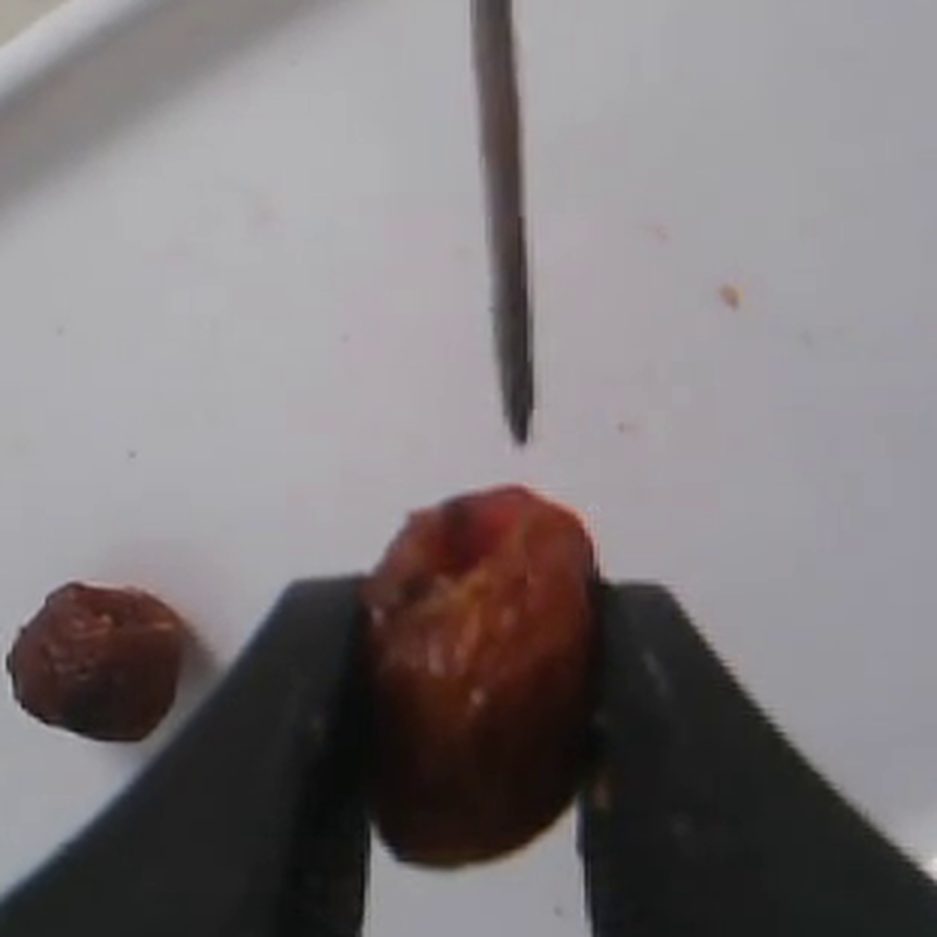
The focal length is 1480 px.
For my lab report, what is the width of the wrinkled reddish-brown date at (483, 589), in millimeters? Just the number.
16
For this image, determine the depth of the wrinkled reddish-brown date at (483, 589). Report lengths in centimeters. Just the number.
10.8
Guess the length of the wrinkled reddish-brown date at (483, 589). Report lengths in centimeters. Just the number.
2.7
